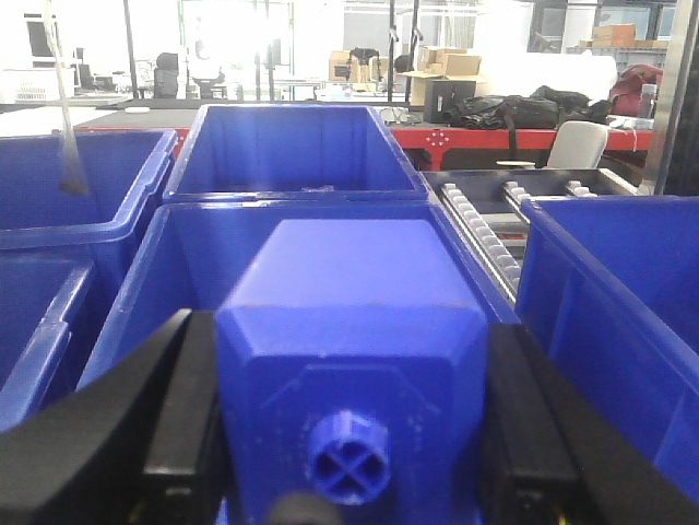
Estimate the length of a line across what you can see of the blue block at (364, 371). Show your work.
Actual span ≈ 4.1 cm
Edges: (220, 371), (484, 371)
Span in the image = 484 - 220 = 264 px
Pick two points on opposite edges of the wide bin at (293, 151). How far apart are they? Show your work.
Actual span ≈ 33.7 cm
Edges: (180, 153), (402, 151)
Span in the image = sqrt((402 - 180)^2 + (153 - 151)^2) = 222 px
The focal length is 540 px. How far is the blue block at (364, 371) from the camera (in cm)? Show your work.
Depth = focal length * actual span / span in the image = 540 * 4.1 / 264 = 8.4 cm
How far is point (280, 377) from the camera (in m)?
0.08
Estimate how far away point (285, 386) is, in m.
0.08
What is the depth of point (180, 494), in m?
0.08
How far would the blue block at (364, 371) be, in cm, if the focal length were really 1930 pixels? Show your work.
Depth = focal length * actual span / span in the image = 1930 * 4.1 / 264 = 30.0 cm
